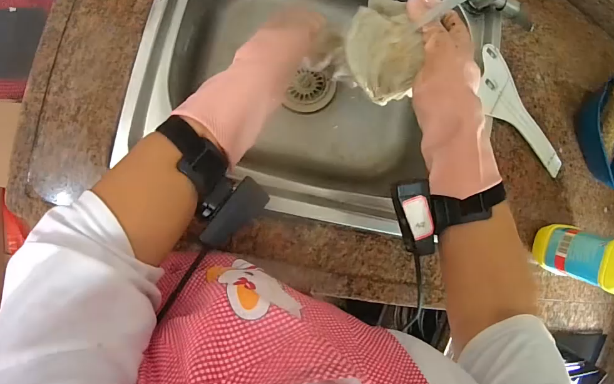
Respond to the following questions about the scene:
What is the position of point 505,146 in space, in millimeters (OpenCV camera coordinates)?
(280, -61, 484)

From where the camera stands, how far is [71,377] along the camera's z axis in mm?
141

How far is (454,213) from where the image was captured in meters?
0.325

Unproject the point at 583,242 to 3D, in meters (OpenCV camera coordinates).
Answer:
(0.367, 0.071, 0.406)

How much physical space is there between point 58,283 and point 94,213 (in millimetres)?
60

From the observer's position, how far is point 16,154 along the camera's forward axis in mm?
347

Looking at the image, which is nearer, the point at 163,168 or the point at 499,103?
the point at 163,168

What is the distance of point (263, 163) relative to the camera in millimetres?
615

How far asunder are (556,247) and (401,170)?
0.266m

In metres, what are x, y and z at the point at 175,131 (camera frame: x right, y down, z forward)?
(-0.104, -0.048, 0.289)

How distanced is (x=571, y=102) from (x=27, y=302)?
72.1cm

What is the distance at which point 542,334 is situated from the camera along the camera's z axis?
0.260 m

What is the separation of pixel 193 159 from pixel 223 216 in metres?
0.054

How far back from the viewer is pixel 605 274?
36.0 cm

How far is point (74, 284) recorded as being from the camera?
0.600ft

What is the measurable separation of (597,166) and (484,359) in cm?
42.2

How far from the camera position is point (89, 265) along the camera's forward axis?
0.193 metres

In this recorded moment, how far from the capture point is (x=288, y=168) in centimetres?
61.0

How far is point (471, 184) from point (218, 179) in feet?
0.700
